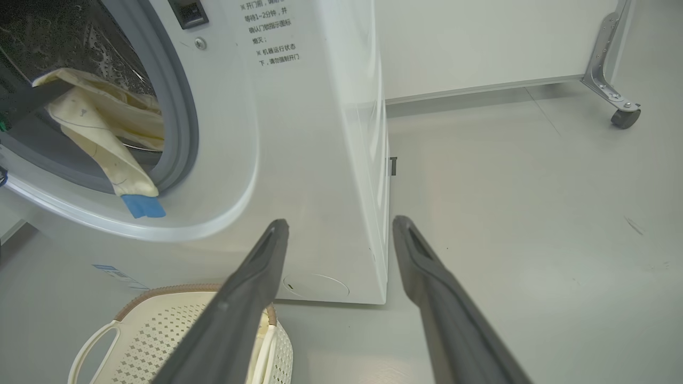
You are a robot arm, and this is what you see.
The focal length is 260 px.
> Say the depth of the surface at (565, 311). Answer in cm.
38.8 centimeters
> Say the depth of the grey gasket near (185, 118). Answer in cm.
24.4 centimeters
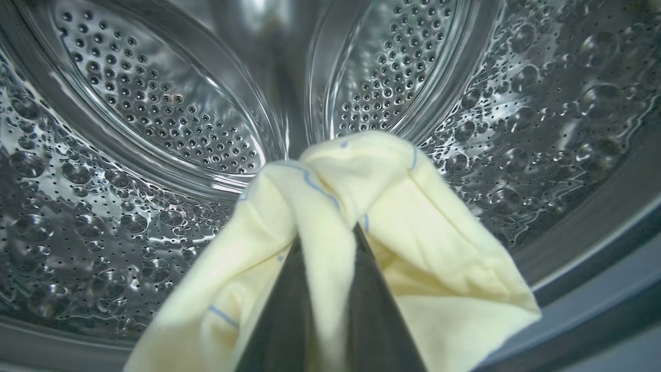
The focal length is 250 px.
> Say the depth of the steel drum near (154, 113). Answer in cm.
31.0 centimeters
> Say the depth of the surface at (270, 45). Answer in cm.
27.5 centimeters
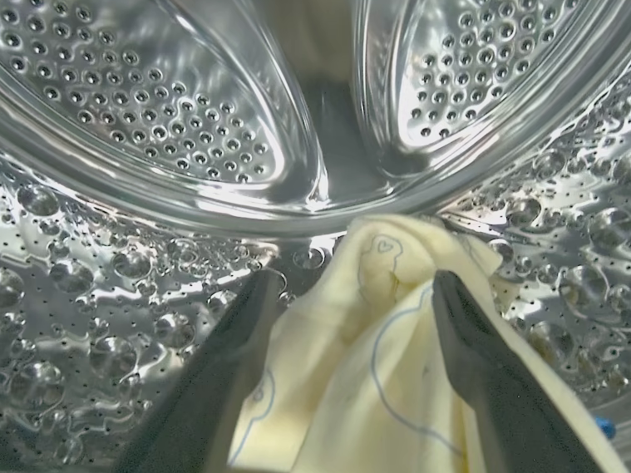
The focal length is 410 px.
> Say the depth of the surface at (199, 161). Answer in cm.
35.0 centimeters
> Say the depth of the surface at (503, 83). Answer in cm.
30.5 centimeters
